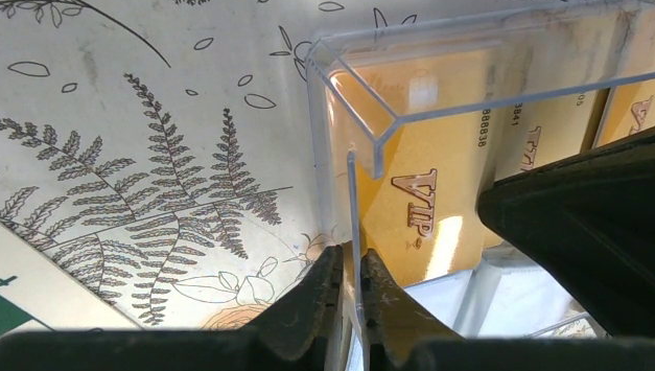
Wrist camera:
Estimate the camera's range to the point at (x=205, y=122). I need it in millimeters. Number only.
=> 141
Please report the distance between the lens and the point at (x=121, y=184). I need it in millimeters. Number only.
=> 144
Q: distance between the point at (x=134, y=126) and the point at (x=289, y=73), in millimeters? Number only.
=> 49
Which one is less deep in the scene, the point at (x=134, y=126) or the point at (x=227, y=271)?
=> point at (x=134, y=126)
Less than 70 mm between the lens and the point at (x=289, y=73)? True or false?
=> false
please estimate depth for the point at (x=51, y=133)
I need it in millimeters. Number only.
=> 130
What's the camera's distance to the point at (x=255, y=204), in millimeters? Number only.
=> 163
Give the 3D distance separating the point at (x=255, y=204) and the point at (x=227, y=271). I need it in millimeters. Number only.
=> 32
